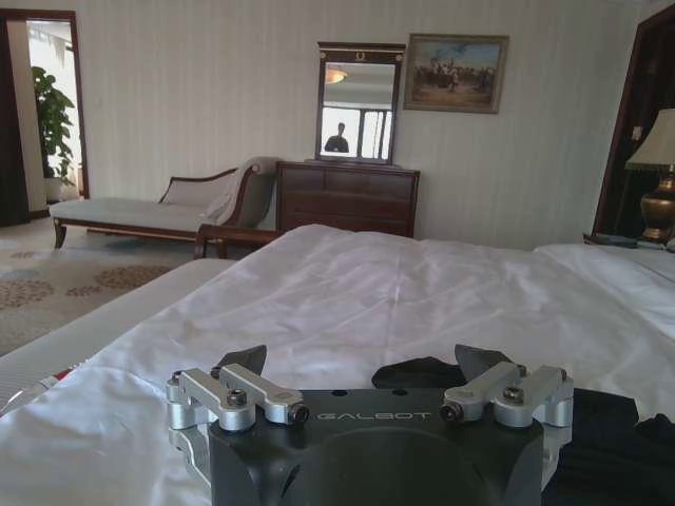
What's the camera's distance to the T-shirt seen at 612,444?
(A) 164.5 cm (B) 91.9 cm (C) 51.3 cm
C
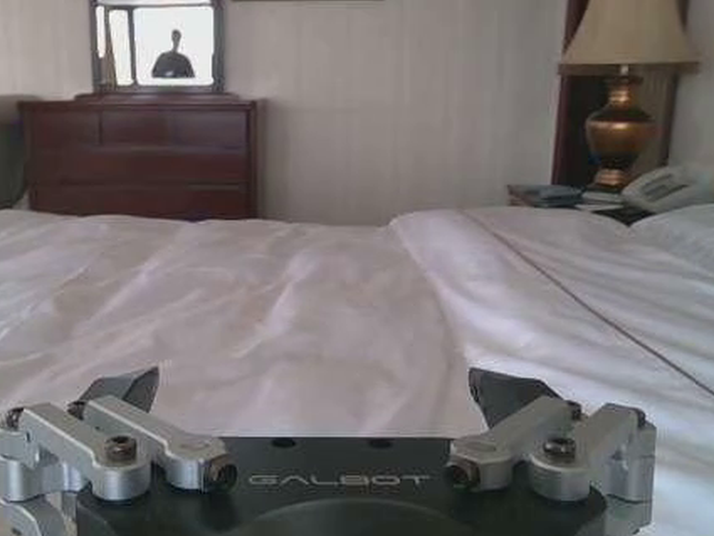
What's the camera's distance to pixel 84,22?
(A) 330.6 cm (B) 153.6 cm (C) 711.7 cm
A
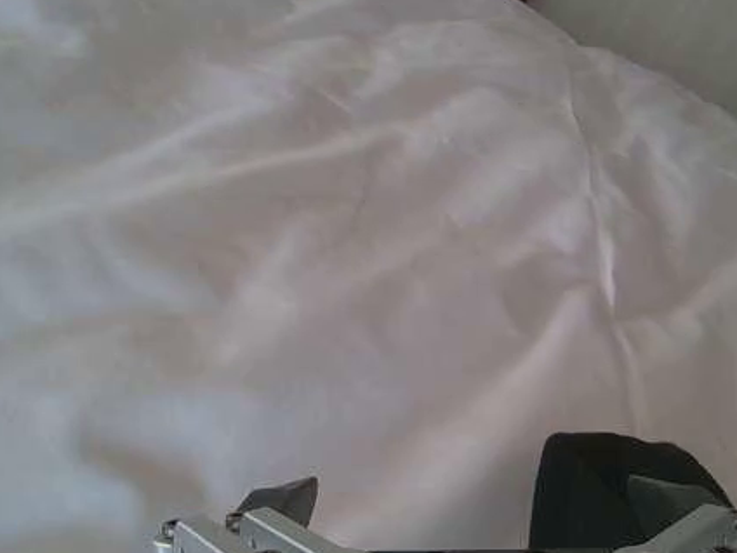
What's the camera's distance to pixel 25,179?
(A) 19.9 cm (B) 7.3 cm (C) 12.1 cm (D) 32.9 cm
D
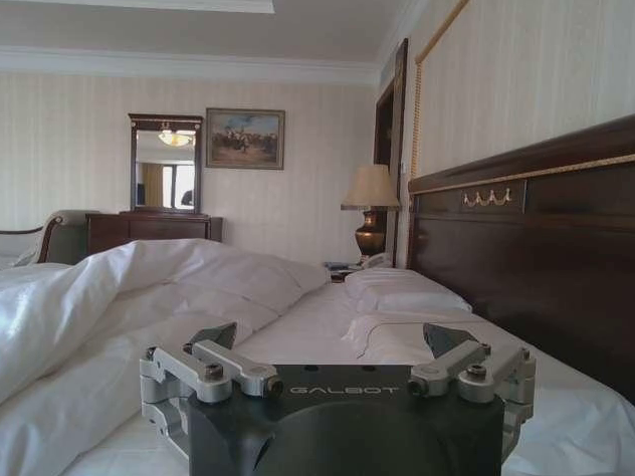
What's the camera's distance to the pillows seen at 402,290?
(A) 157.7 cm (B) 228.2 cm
A
